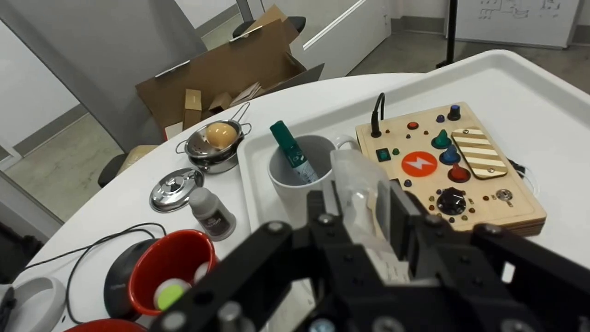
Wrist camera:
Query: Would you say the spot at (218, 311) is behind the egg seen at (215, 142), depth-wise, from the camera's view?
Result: Nope.
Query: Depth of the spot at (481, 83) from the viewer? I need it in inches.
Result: 20.8 inches.
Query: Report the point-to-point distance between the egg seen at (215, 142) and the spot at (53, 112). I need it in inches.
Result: 109.2 inches.
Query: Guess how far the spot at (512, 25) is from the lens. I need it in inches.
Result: 70.8 inches.
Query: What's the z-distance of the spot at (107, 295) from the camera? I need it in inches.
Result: 16.5 inches.
